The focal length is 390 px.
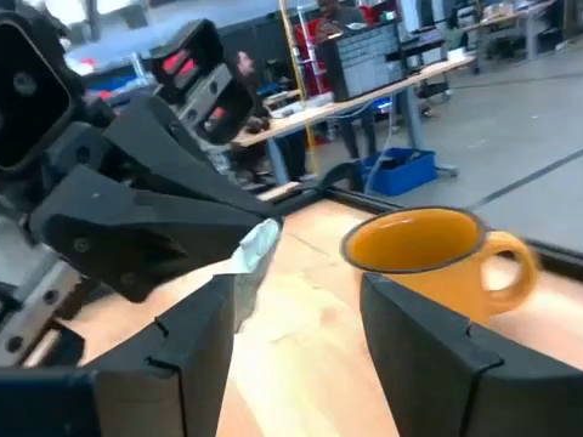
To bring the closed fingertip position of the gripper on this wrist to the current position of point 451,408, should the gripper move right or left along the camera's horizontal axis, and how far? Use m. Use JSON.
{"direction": "right", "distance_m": 0.025}

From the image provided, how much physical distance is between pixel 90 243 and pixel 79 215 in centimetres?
1.3

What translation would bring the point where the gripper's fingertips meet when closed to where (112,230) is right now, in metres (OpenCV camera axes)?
(-0.065, -0.015, 0.025)

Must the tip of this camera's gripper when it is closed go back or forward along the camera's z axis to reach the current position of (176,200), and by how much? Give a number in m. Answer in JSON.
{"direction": "forward", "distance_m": 0.020}

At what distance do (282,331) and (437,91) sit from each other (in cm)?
508.3

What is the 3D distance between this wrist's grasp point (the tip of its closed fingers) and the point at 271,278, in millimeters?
418

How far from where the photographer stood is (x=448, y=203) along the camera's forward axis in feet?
8.142

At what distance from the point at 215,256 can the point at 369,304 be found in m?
0.062

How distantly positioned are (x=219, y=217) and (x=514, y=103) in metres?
4.675

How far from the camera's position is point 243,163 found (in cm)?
254.4

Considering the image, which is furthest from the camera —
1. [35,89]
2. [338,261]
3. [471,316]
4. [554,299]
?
[338,261]

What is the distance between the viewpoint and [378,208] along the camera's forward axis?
0.623 metres

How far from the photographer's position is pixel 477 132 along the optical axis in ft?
11.722

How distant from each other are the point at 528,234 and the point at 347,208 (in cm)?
164.6

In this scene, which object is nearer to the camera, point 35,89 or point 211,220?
point 211,220

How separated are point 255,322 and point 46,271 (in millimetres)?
310

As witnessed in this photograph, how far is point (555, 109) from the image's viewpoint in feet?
11.702

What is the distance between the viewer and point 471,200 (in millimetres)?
2433

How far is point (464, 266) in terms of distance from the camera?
0.939 feet

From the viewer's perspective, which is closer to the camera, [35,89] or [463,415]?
[463,415]

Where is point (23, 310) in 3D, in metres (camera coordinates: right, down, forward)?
(-0.101, 0.035, 0.139)

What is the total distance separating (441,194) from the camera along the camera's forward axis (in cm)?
261.9

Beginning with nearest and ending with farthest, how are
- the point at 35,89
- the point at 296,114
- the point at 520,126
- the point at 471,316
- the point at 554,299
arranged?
1. the point at 35,89
2. the point at 471,316
3. the point at 554,299
4. the point at 296,114
5. the point at 520,126

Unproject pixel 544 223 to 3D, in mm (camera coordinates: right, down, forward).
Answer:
(1229, 27, 2019)

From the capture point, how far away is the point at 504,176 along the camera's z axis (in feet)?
8.630

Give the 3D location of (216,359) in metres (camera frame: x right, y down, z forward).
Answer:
(-0.016, 0.030, 0.081)

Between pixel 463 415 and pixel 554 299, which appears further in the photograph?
pixel 554 299
